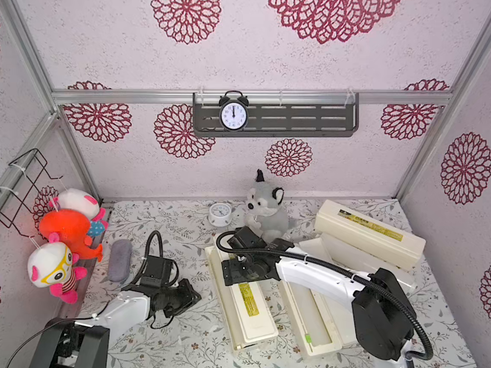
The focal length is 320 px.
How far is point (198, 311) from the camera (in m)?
0.951
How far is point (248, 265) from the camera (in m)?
0.748
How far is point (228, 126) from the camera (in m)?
0.924
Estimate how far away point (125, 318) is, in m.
0.569
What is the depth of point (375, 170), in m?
1.188
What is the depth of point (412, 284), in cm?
94.2
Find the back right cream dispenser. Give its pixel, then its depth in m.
(402, 250), 0.991 m
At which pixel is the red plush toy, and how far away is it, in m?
(72, 228), 0.902 m
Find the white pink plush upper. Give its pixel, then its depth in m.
(77, 200), 0.960 m
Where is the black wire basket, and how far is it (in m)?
(13, 200), 0.766 m
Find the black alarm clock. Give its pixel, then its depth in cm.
(233, 113), 91.6 cm
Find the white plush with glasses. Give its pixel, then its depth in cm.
(52, 266), 80.8 cm
